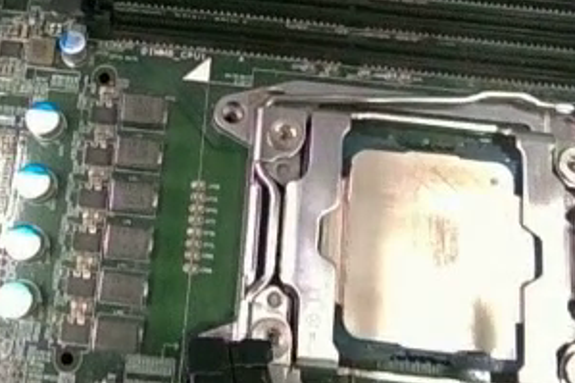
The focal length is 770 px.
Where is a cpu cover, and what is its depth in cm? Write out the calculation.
Position in the image: (422, 255)
Edges: (336, 241), (535, 265)
Apparent span = √((535 - 336)² + (265 - 241)²) = 200 px
Actual span ≈ 4.6 cm
Depth = focal length · actual span / apparent span = 770 · 4.6 / 200 = 17.7 cm
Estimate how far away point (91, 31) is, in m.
0.19
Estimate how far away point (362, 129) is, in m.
0.18
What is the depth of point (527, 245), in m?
0.17
